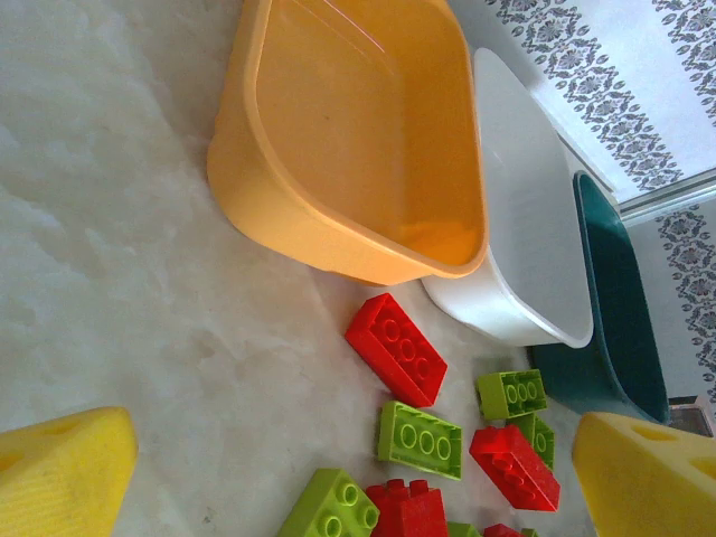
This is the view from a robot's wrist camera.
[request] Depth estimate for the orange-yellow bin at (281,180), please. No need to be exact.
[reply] Roughly 17 centimeters
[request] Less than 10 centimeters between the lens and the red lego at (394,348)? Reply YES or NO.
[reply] NO
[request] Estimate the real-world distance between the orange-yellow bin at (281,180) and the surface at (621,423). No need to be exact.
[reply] Roughly 13 centimeters
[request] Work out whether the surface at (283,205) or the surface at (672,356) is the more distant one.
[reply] The surface at (672,356)
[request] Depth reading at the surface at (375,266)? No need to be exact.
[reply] Roughly 22 centimeters
